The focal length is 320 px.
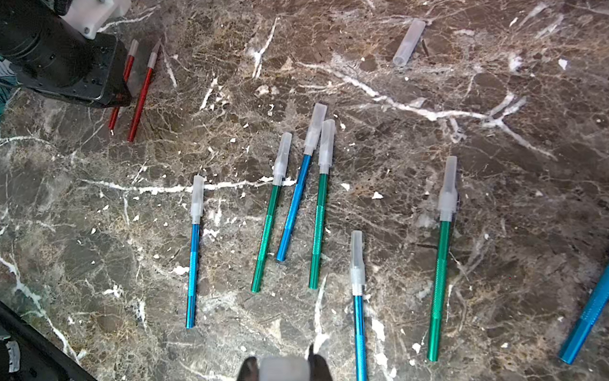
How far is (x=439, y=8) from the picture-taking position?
0.301 m

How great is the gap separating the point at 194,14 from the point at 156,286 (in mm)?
317

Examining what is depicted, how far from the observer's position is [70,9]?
1.016ft

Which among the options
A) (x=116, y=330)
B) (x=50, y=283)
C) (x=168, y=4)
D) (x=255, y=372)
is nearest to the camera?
(x=255, y=372)

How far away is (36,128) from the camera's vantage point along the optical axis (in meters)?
0.463

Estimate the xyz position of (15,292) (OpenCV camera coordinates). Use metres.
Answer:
(-0.389, 0.128, 0.399)

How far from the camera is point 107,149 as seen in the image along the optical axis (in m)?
0.402

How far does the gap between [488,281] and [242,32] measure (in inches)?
13.23

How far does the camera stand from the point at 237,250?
31.1 centimetres

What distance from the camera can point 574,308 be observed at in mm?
226

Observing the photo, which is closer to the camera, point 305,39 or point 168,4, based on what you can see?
point 305,39

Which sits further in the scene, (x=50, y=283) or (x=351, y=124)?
(x=50, y=283)

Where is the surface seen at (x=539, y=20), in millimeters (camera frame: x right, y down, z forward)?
(186, -127, 273)

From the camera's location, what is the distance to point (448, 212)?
9.99 inches

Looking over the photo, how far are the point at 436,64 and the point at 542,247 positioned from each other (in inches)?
6.16

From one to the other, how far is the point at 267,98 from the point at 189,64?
0.126 m

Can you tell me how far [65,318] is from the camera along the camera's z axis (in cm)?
36.2

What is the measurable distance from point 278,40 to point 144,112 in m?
0.191

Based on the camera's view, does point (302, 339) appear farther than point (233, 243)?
No

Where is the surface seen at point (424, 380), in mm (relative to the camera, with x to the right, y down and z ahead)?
(85, 128, 242)

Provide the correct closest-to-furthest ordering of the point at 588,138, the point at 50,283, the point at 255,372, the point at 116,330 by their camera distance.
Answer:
the point at 255,372
the point at 588,138
the point at 116,330
the point at 50,283

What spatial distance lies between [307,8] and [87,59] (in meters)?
0.232

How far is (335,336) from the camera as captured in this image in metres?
0.267
